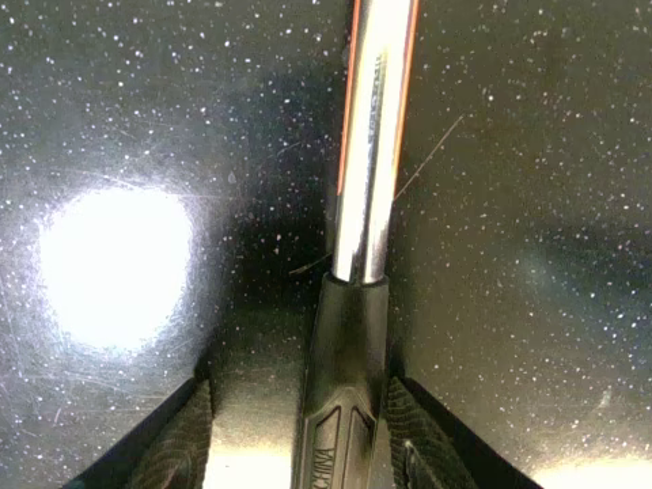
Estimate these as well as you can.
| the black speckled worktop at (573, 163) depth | 4 inches. |
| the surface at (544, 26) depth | 3 inches. |
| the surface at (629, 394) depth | 4 inches. |
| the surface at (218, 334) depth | 4 inches. |
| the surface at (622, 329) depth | 4 inches. |
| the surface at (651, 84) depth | 3 inches. |
